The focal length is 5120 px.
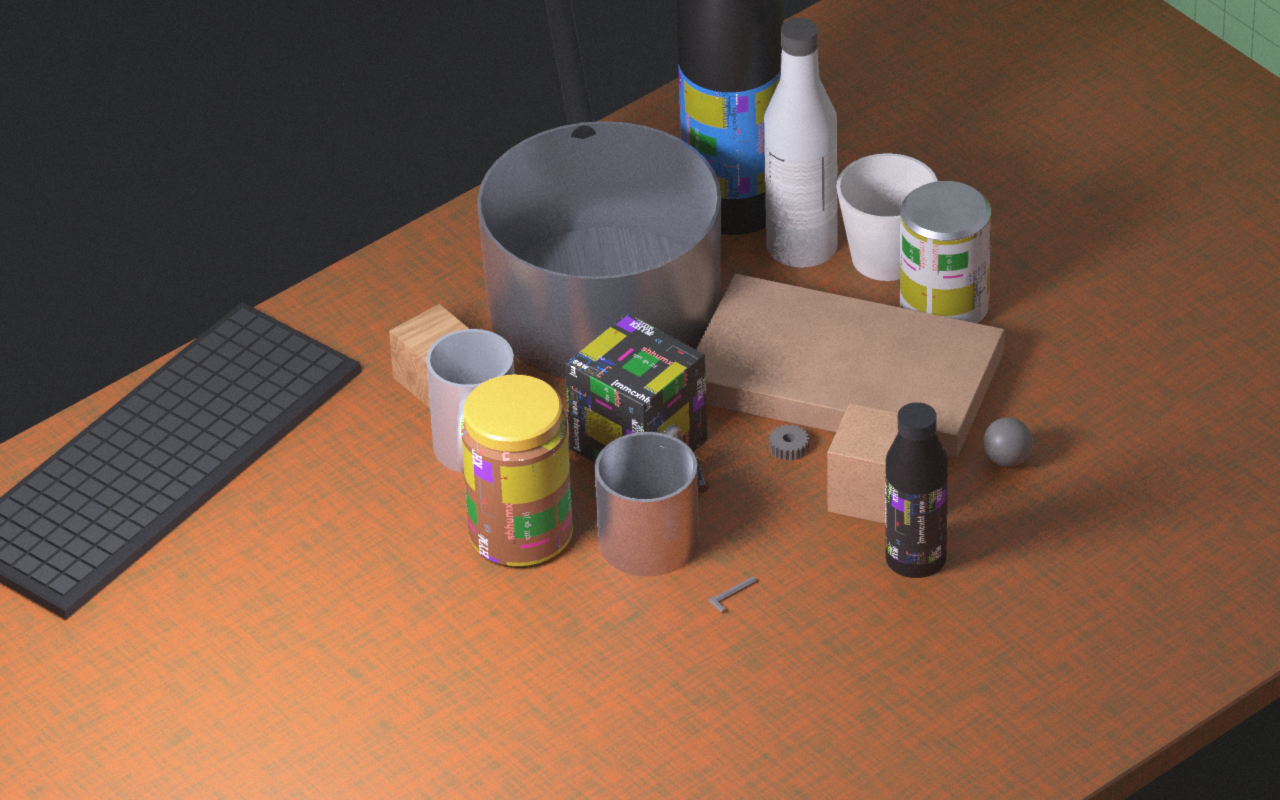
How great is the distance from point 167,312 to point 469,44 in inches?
20.59

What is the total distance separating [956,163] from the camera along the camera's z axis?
14.417 feet

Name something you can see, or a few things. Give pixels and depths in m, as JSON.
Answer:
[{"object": "hex key", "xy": [729, 593], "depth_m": 4.010}, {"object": "keyboard", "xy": [161, 455], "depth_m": 4.128}]

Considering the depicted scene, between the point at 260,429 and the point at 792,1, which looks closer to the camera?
the point at 260,429

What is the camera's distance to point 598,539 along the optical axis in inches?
159.78

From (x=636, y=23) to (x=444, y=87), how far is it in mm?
231

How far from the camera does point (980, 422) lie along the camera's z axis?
13.622 feet

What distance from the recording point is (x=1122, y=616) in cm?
398.3

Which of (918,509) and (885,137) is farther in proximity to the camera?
(885,137)

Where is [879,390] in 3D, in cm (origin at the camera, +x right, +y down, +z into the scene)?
(19.4, -0.8, 414.5)

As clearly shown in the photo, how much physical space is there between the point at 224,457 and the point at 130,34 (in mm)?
1544

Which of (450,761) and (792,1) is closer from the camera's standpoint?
(450,761)

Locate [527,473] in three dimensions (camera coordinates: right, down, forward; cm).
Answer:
(-8.7, 5.7, 397.1)

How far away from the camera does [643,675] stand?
3.952m

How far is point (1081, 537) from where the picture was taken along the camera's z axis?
4.050 m

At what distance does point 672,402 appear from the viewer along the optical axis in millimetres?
4074

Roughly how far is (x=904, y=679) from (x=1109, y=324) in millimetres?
445

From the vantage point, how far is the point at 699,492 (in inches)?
161.42
